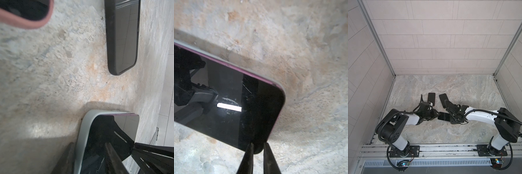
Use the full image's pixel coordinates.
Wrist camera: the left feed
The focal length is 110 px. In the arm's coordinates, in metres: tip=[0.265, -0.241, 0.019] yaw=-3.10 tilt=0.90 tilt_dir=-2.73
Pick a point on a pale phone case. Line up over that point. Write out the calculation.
Pale phone case: pixel (83, 130)
Going straight down, the gripper lands at: (87, 147)
Error right in the picture ~ 0.000 m
Error up in the picture ~ 0.013 m
Picture right, in the arm's axes = (cos(yaw), sin(yaw)) = (cos(-3.10), sin(-3.10)) = (-0.999, -0.042)
Picture up, in the arm's axes = (-sin(yaw), cos(yaw)) = (0.042, -0.999)
Move = error right * picture right + error up * picture up = 0.000 * (-0.999, -0.042) + 0.013 * (0.042, -0.999) = (0.001, -0.013) m
Goal = tip + move = (0.265, -0.241) + (0.001, -0.013) = (0.266, -0.254) m
Distance to move = sqrt(0.001**2 + (-0.013)**2) = 0.013 m
Already lined up (within 0.02 m)? 0.013 < 0.02, so yes
